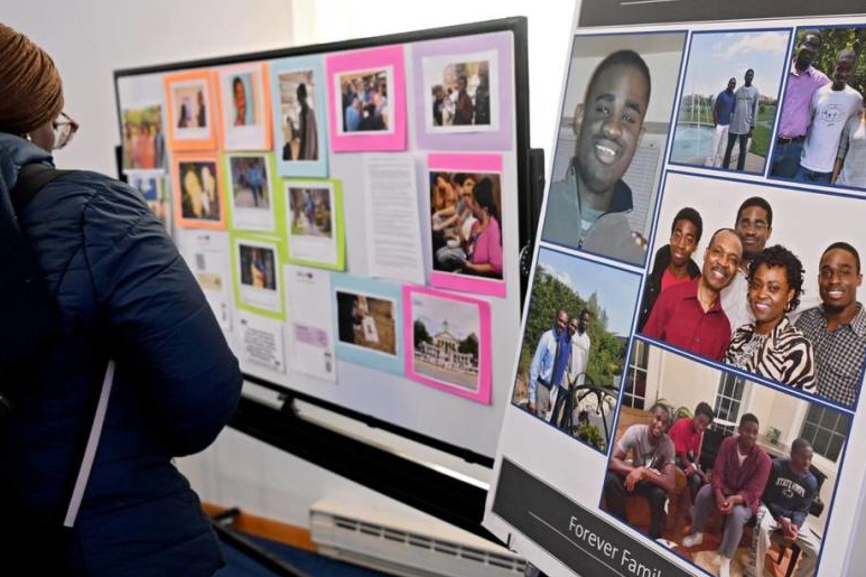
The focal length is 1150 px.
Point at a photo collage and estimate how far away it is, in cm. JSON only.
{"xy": [722, 282], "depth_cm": 152.0}
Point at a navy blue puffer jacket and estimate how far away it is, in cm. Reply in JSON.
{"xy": [146, 397], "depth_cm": 185.3}
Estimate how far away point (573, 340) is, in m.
1.75
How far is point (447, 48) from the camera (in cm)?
208.7
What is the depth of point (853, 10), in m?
1.41
